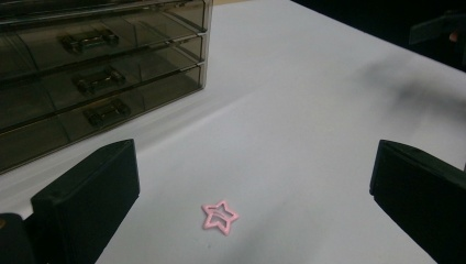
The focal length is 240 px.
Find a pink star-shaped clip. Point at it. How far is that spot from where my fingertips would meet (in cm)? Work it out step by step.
Where the fingertips would meet: at (253, 147), depth ~ 11.4 cm
Pink star-shaped clip: at (222, 216), depth ~ 18.4 cm
Ahead = object depth - fingertip depth = 18.4 - 11.4 = 7.0 cm
Right of the fingertips ~ -1.8 cm
Down from the fingertips ~ 5.7 cm
Straight-line distance = sqrt(ahead**2 + right**2 + down**2) = sqrt(7.0**2 + (-1.8)**2 + 5.7**2) = 9.2 cm
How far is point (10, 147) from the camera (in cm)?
17.3
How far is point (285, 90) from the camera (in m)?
0.325
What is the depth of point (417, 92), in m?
0.383
